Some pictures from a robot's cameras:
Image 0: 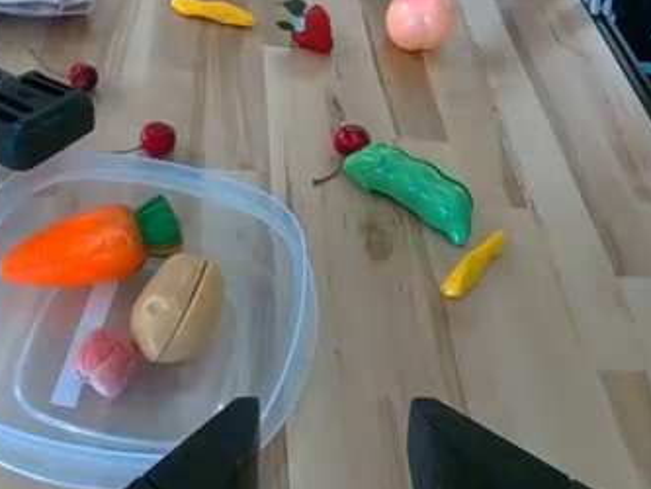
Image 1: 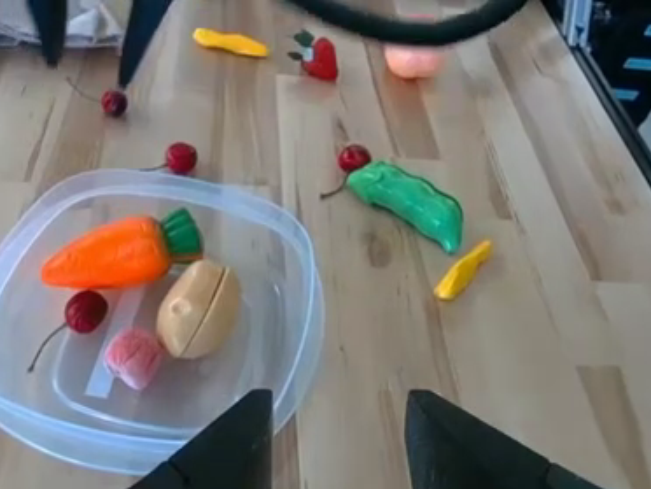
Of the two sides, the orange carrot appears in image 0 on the left.
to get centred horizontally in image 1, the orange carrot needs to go right.
